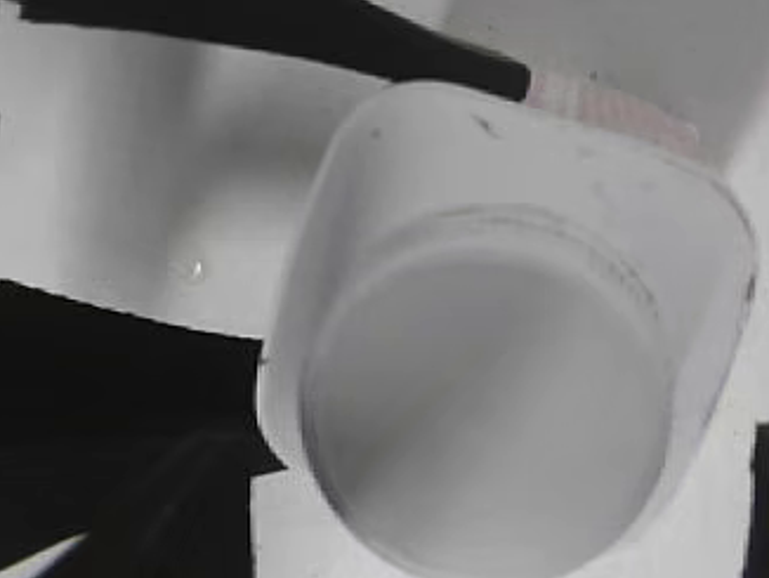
How much should the end effector move right or left, up or down, and forward or back to get to the cap at (482, 411)?
=> Left by 0.1 inches; up by 0.4 inches; forward by 0.1 inches.
